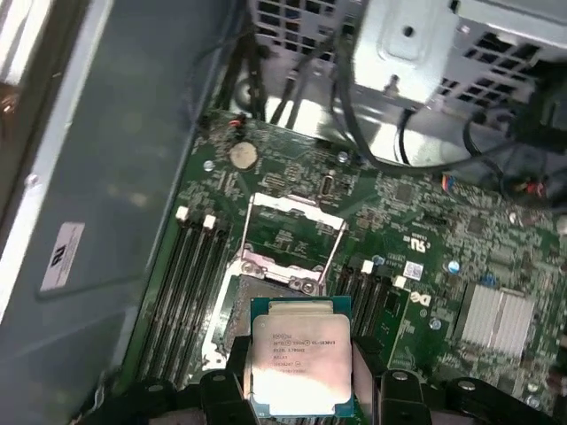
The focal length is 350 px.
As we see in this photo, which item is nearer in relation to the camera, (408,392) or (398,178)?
(408,392)

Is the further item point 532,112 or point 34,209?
point 532,112

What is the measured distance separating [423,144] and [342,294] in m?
0.134

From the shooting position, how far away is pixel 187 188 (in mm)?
266

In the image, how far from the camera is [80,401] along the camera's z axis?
0.721ft

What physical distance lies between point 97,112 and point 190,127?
0.123 meters

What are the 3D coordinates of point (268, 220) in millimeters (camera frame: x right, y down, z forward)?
(-9, 3, 263)

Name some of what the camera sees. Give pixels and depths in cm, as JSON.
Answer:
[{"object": "cover", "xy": [306, 210], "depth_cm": 26.2}, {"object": "cpu", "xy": [301, 367], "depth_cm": 15.3}]

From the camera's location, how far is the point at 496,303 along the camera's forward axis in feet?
0.811

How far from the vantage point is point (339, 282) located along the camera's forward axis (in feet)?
0.838

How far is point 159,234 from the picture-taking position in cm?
25.7

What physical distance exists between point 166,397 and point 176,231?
0.563ft

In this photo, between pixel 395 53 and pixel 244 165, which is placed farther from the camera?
pixel 244 165

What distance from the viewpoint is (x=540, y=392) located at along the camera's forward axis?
0.825 feet

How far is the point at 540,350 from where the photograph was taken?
9.97 inches

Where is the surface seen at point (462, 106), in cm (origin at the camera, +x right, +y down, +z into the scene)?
(14.4, -8.7, 27.7)

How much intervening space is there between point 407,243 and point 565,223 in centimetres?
11.8

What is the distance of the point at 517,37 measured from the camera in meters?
0.190
